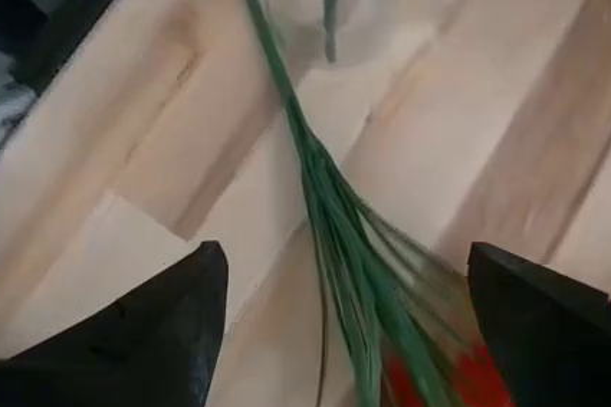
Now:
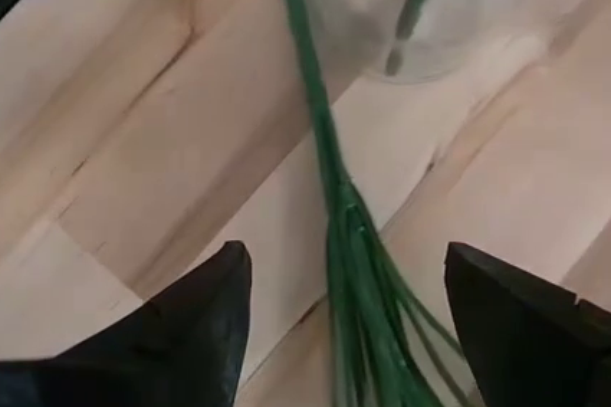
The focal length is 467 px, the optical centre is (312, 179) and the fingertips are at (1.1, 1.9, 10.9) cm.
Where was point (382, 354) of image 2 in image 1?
[354, 256]
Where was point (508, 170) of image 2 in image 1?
[422, 116]
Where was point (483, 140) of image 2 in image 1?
[402, 98]
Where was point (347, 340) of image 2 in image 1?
[326, 244]
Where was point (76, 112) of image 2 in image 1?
[122, 120]
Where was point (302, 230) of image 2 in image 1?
[284, 176]
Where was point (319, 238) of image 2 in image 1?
[296, 178]
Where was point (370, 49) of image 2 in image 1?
[315, 48]
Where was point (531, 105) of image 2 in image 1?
[431, 71]
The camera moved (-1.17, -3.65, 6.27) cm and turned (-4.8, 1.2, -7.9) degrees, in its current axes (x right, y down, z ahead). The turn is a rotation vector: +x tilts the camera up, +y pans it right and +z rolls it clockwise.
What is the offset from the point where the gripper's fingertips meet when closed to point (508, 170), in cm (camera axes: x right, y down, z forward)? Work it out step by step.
Match in image 1: (422, 116)
Lens distortion: small
Corrected for the turn = (422, 116) rotated by (4.8, -1.2, 7.9) degrees = (424, 91)
Parallax in x = 424 - 508 = -84 px
Pixels from centre = 424 - 312 = 112 px
Depth = (focal length * move right - pixels from centre * move ahead) / parallax = (467 * (-1.17) - 112 * 6.27) / (-84) = (-546.39 - 702.24) / (-84) = -1248.63 / (-84) = 14.9 cm
Right of the camera = (x - centre x) * depth / focal length = (508 - 312) * 14.9 / 467 = 6.3 cm
Down from the camera = (y - centre y) * depth / focal length = (170 - 179) * 14.9 / 467 = -0.3 cm
From the fingertips = (right, down, depth) - fingertips = (6.3, -0.3, 14.9) - (1.1, 1.9, 10.9) = (5.2, -2.2, 4.0) cm
If I closed now, would that point be between the fingertips? no
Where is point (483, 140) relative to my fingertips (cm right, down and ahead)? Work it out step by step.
Match in image 1: (402, 98)
Lens distortion: small
Corrected for the turn = (402, 98) rotated by (4.8, -1.2, 7.9) degrees = (406, 70)
Parallax in x = 406 - 483 = -77 px
Pixels from centre = 406 - 312 = 94 px
Depth = (focal length * move right - pixels from centre * move ahead) / parallax = (467 * (-1.17) - 94 * 6.27) / (-77) = (-546.39 - 589.38) / (-77) = -1135.77 / (-77) = 14.8 cm
Right of the camera = (x - centre x) * depth / focal length = (483 - 312) * 14.8 / 467 = 5.4 cm
Down from the camera = (y - centre y) * depth / focal length = (140 - 179) * 14.8 / 467 = -1.2 cm
From the fingertips = (right, down, depth) - fingertips = (5.4, -1.2, 14.8) - (1.1, 1.9, 10.9) = (4.3, -3.1, 3.9) cm
If I closed now, would that point be between the fingertips? no
